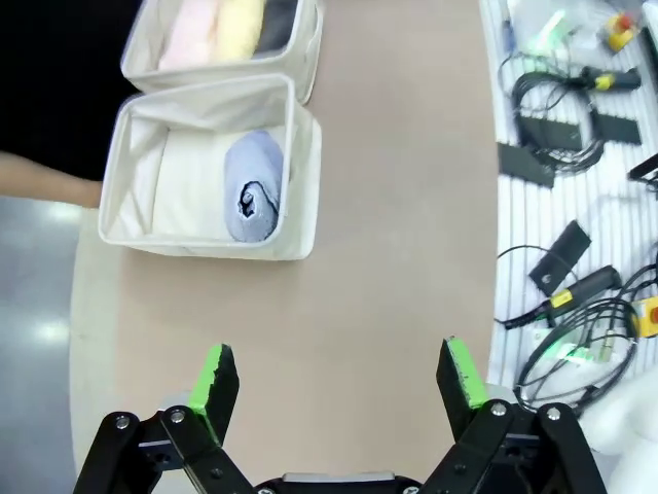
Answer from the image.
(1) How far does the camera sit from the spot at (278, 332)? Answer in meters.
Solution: 0.525m
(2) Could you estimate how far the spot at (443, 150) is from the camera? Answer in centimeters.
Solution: 52.0cm
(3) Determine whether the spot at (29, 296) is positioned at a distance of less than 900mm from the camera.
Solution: no
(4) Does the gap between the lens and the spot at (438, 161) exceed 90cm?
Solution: no
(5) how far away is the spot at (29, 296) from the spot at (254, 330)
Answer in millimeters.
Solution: 1986mm
